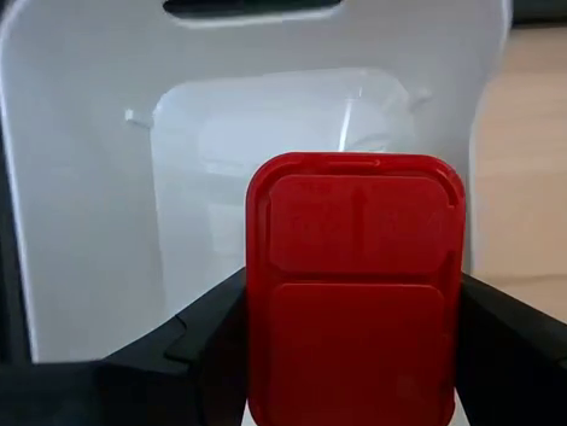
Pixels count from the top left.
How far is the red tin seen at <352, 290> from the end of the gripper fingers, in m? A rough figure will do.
0.03
